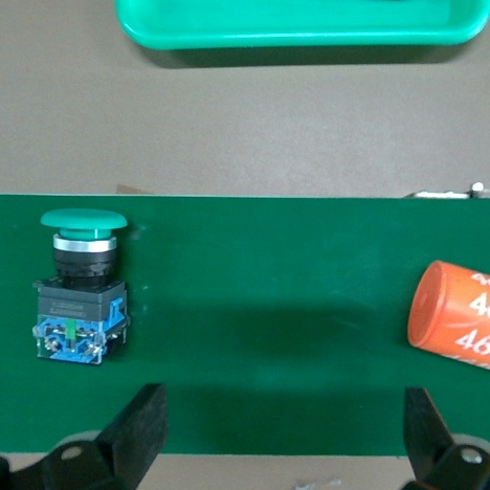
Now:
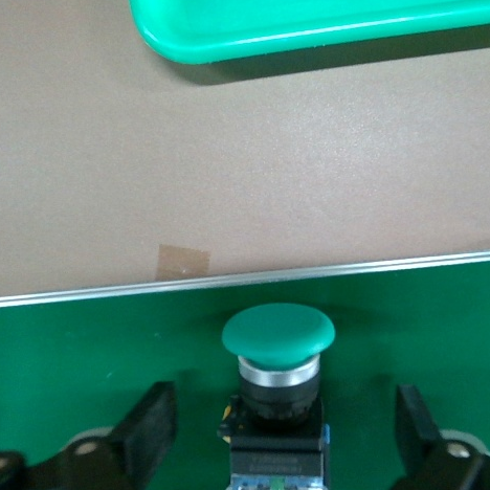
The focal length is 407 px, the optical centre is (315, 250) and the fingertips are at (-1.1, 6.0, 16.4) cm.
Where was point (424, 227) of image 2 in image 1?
[315, 188]
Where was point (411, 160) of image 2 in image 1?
[315, 140]
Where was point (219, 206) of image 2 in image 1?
[165, 158]
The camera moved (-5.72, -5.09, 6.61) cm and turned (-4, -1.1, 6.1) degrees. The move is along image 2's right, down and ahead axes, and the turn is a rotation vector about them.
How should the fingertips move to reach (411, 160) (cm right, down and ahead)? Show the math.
Match in image 1: (315, 140)
Lens distortion: small
Without the rotation = (315, 140) rotated by (4, 1.1, -6.1) degrees = (309, 109)
Shift in x = 309 − 411 = -102 px
Pixels from centre = 309 − 315 = -6 px
Depth = (focal length × move right − pixels from centre × move ahead) ÷ shift = (407 × (-5.72) − (-6) × 6.61) ÷ (-102) = (-2328.04 − (-39.66)) ÷ (-102) = -2288.38 ÷ (-102) = 22.4 cm
Right of the camera = (x − centre x) × depth ÷ focal length = (411 − 315) × 22.4 ÷ 407 = 5.3 cm
Down from the camera = (y − centre y) × depth ÷ focal length = (160 − 250) × 22.4 ÷ 407 = -5.0 cm
From the fingertips = (right, down, depth) − fingertips = (5.3, -5.0, 22.4) − (-1.1, 6.0, 16.4) = (6.4, -11.0, 6.0) cm
Is that point where the fingertips would close? no
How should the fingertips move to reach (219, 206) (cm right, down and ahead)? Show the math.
Match in image 1: (165, 158)
Lens distortion: small
Without the rotation = (165, 158) rotated by (4, 1.1, -6.1) degrees = (161, 145)
Shift in y = 145 − 206 = -61 px
Pixels from centre = 145 − 250 = -105 px
Depth = (focal length × move down − pixels from centre × move ahead) ÷ shift = (407 × (-5.09) − (-105) × 6.61) ÷ (-61) = (-2071.63 − (-694.05)) ÷ (-61) = -1377.58 ÷ (-61) = 22.6 cm
Right of the camera = (x − centre x) × depth ÷ focal length = (219 − 315) × 22.6 ÷ 407 = -5.3 cm
Down from the camera = (y − centre y) × depth ÷ focal length = (206 − 250) × 22.6 ÷ 407 = -2.4 cm
From the fingertips = (right, down, depth) − fingertips = (-5.3, -2.4, 22.6) − (-1.1, 6.0, 16.4) = (-4.2, -8.4, 6.2) cm
Is that point where the fingertips would close? no
